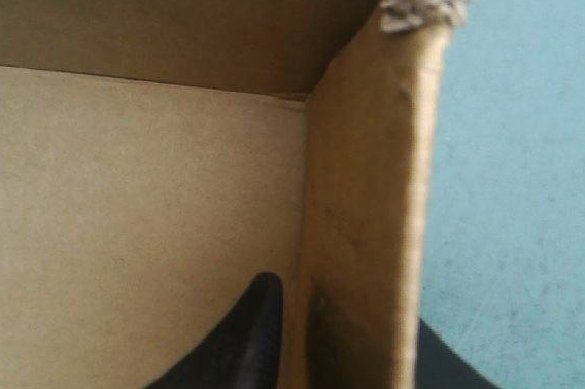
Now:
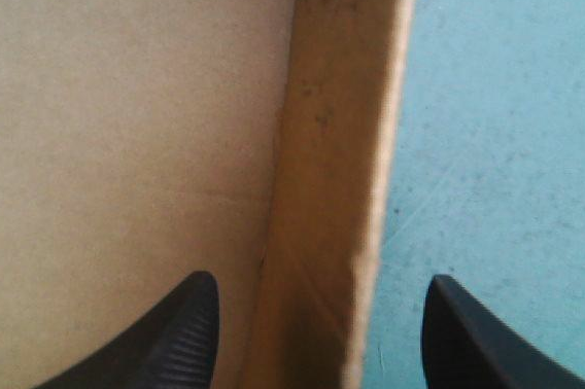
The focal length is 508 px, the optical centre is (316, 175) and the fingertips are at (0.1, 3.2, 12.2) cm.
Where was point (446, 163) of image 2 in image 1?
[475, 301]
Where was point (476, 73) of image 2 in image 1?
[496, 202]
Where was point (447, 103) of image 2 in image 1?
[468, 235]
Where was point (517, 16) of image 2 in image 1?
[532, 139]
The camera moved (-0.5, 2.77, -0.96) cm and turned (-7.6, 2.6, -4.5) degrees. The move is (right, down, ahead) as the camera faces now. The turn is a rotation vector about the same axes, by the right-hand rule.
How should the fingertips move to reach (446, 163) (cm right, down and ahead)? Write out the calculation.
Same point in image 1: (475, 301)
Lens distortion: small
Corrected for the turn = (475, 301) rotated by (7.6, -2.6, 4.5) degrees = (439, 241)
Shift in y = 241 - 163 = 78 px
Pixels from centre = 241 - 175 = 66 px
Depth = (focal length * move down - pixels from centre * move ahead) / shift = (508 * 2.77 - 66 * (-0.96)) / 78 = (1407.16 - (-63.36)) / 78 = 1470.52 / 78 = 18.9 cm
Right of the camera = (x - centre x) * depth / focal length = (446 - 316) * 18.9 / 508 = 4.8 cm
Down from the camera = (y - centre y) * depth / focal length = (163 - 175) * 18.9 / 508 = -0.4 cm
Offset = (right, down, depth) - fingertips = (4.8, -0.4, 18.9) - (0.1, 3.2, 12.2) = (4.7, -3.6, 6.7) cm
Between the fingers? no
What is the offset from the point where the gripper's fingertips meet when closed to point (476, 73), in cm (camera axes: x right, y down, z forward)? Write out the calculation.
Same point in image 1: (496, 202)
Lens distortion: small
Corrected for the turn = (496, 202) rotated by (7.6, -2.6, 4.5) degrees = (470, 148)
Shift in y = 148 - 73 = 75 px
Pixels from centre = 148 - 175 = -27 px
Depth = (focal length * move down - pixels from centre * move ahead) / shift = (508 * 2.77 - (-27) * (-0.96)) / 75 = (1407.16 - 25.92) / 75 = 1381.24 / 75 = 18.4 cm
Right of the camera = (x - centre x) * depth / focal length = (476 - 316) * 18.4 / 508 = 5.8 cm
Down from the camera = (y - centre y) * depth / focal length = (73 - 175) * 18.4 / 508 = -3.7 cm
Offset = (right, down, depth) - fingertips = (5.8, -3.7, 18.4) - (0.1, 3.2, 12.2) = (5.7, -6.9, 6.2) cm
Between the fingers? no
